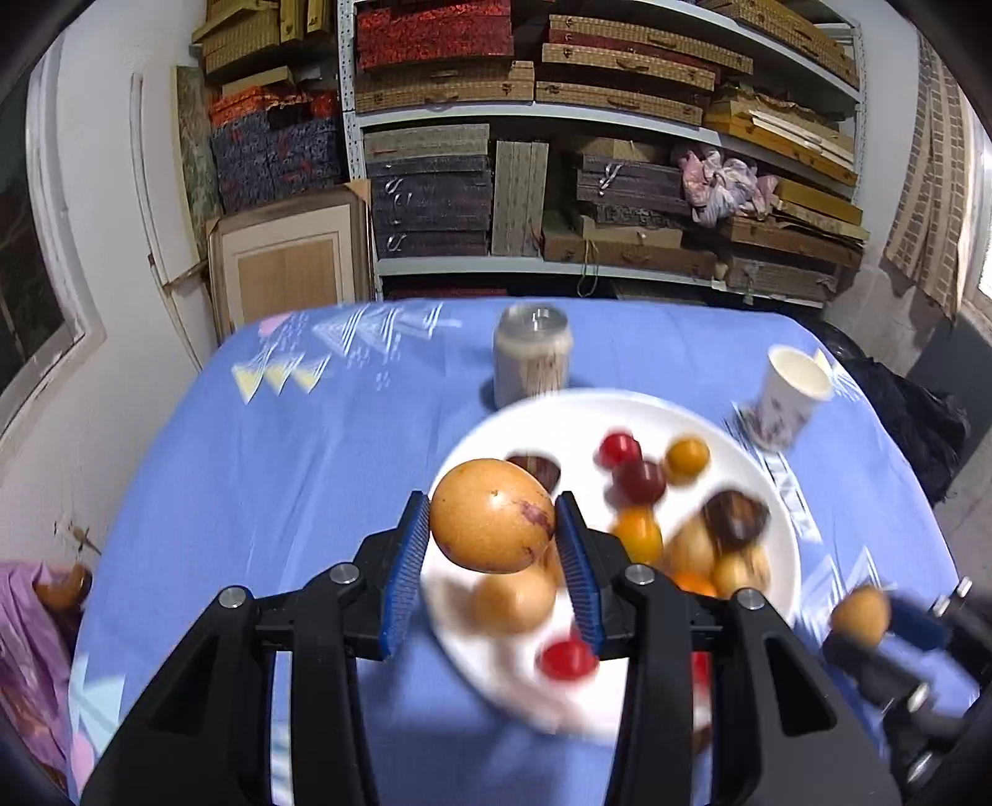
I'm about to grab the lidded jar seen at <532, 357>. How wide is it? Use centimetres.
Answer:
around 6.1 cm
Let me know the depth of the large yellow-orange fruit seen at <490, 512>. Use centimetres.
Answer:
around 10.8 cm
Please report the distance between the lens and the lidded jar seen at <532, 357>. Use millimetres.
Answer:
around 286 mm
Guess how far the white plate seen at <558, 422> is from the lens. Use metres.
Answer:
around 0.300 m
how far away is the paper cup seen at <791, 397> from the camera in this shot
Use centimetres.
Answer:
around 25.2 cm
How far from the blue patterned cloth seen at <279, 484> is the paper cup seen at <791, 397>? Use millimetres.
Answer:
around 440 mm
